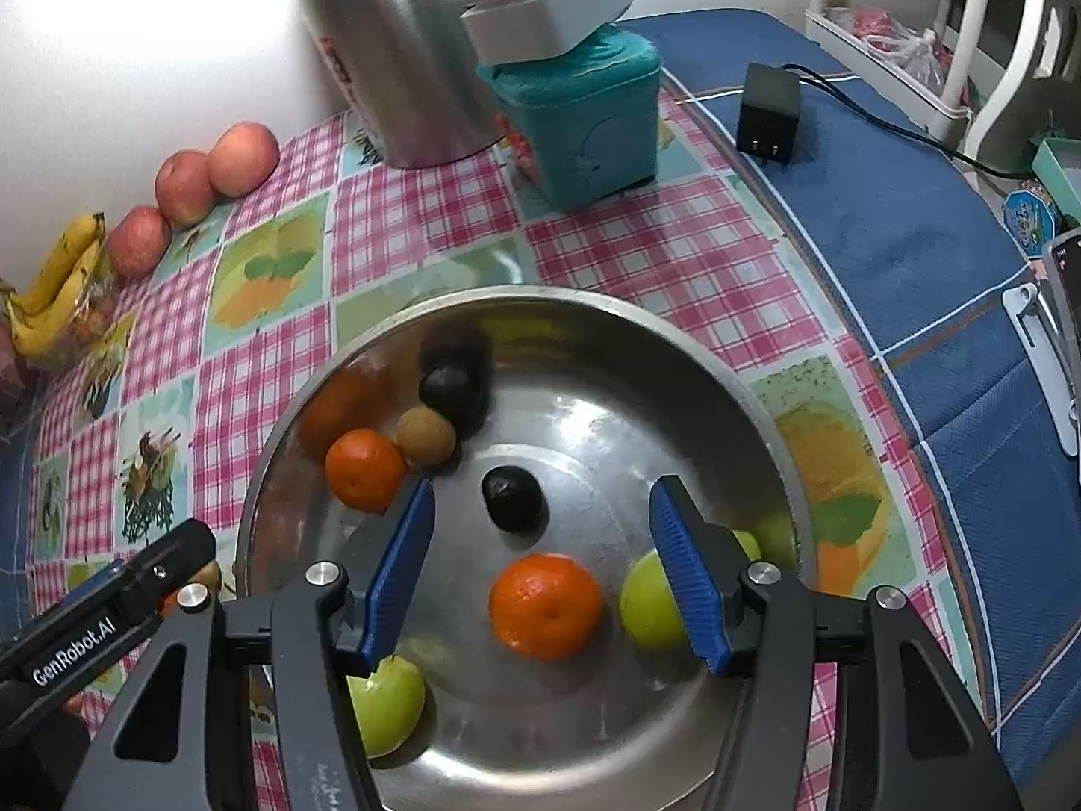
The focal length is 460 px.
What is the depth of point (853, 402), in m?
0.172
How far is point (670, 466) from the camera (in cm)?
17.8
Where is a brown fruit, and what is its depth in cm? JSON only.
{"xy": [426, 439], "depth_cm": 18.5}
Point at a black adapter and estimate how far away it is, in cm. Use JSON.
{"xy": [770, 105], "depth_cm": 21.2}
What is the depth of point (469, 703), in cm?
15.1
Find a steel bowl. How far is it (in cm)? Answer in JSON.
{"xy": [605, 398], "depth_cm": 19.3}
